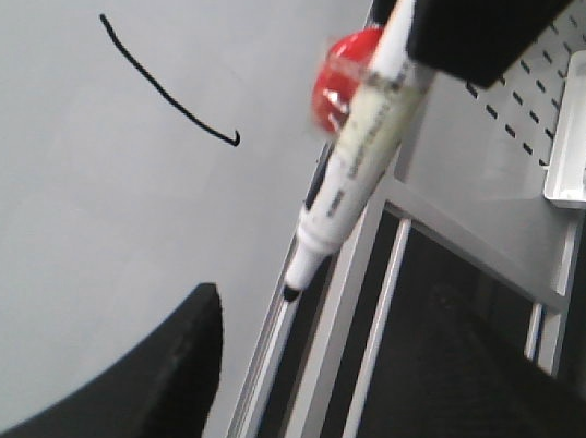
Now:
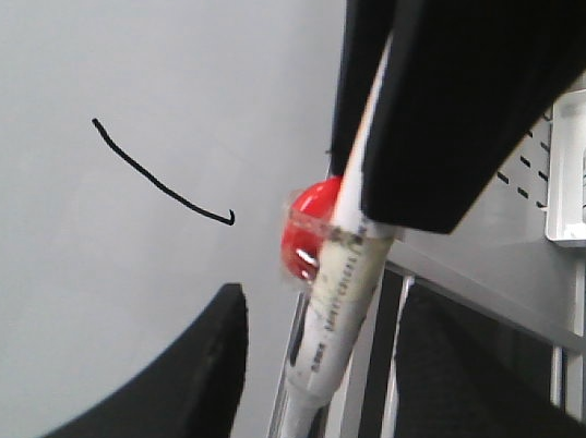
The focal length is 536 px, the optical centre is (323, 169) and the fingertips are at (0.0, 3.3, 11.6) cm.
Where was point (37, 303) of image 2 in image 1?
[29, 209]
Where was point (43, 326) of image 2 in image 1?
[33, 234]
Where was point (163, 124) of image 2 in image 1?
[173, 31]
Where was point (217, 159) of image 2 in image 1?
[227, 76]
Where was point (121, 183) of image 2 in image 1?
[126, 89]
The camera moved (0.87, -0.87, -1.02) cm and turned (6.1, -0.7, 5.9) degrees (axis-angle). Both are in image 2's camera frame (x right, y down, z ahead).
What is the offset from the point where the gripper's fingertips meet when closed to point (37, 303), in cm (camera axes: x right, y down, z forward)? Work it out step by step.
In image 1: (29, 209)
Lens distortion: too large to triangulate
Depth ≈ 25.7 cm
Right of the camera ≈ -13.5 cm
Down from the camera ≈ 6.3 cm
Offset = (right, down, depth) - fingertips = (-13.5, 6.3, 25.7) - (0.0, 3.3, 11.6) = (-13.5, 3.0, 14.1) cm
Would the fingertips close on that exact spot? no
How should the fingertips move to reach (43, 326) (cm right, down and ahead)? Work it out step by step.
In image 1: (33, 234)
Lens distortion: too large to triangulate
Depth ≈ 25.7 cm
Right of the camera ≈ -13.3 cm
Down from the camera ≈ 7.4 cm
Offset = (right, down, depth) - fingertips = (-13.3, 7.4, 25.7) - (0.0, 3.3, 11.6) = (-13.3, 4.1, 14.1) cm
Would the fingertips close on that exact spot? no
